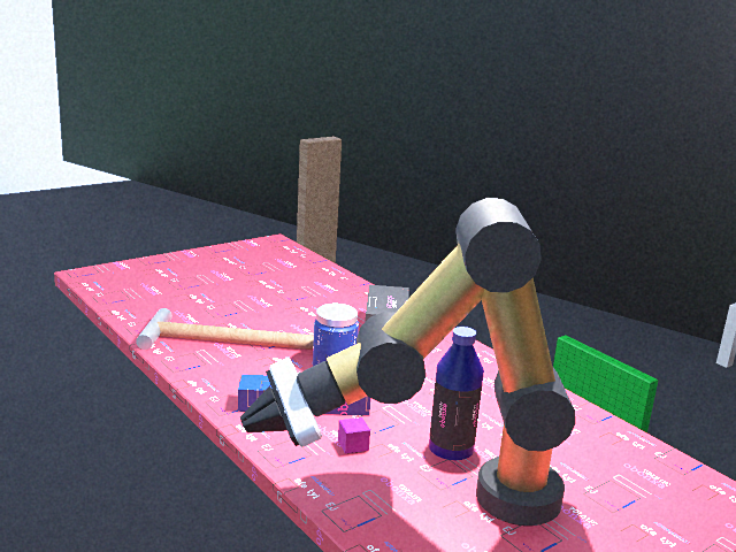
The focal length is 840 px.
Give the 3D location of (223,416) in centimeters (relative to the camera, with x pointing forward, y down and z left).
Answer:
(118.9, 19.9, 20.3)

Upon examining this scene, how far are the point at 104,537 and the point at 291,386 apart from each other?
1607 millimetres

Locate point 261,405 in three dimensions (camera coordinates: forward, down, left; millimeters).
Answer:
(995, 153, 125)

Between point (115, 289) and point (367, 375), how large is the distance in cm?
78.1

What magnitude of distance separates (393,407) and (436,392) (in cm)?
14.8

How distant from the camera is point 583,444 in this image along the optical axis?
1181mm

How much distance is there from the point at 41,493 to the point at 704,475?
202.0cm

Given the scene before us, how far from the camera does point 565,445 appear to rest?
1.175 metres

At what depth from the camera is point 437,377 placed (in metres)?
1.104

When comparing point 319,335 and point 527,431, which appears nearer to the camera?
point 527,431

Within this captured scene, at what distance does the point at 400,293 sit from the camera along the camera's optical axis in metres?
1.472

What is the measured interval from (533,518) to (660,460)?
0.263m

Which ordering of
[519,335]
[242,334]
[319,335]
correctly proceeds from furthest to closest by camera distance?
[242,334]
[319,335]
[519,335]

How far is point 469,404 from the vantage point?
1.096m

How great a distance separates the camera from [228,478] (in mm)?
2639

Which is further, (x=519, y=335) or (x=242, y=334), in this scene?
(x=242, y=334)

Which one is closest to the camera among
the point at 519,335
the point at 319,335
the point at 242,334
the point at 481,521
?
the point at 519,335

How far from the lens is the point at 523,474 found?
0.998 meters

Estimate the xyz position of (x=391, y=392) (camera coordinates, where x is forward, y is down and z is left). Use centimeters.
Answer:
(98.4, 13.6, -2.7)

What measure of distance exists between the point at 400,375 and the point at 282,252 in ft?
2.962

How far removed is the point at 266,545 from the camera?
7.740ft

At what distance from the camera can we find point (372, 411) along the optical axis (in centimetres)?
123.0
